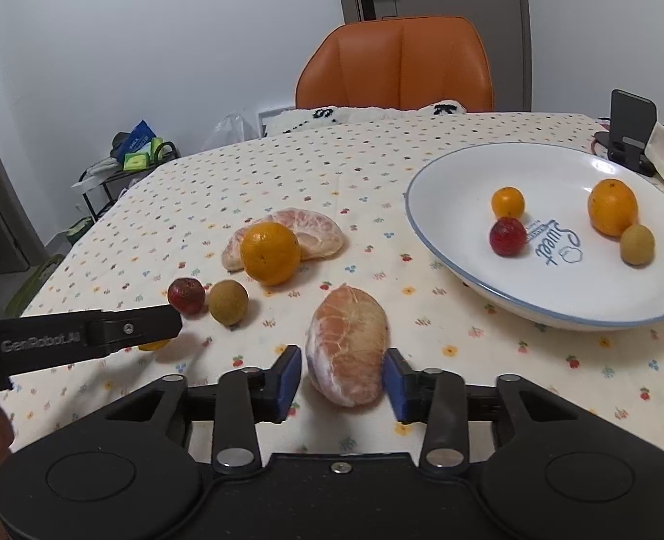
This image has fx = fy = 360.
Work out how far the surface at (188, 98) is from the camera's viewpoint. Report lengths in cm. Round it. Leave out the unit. 158
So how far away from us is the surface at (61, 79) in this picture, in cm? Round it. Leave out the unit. 143
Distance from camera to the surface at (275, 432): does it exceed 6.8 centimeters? yes
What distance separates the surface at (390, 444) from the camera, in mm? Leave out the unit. 136
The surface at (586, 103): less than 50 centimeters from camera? no
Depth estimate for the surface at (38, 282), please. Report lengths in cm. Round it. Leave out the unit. 179
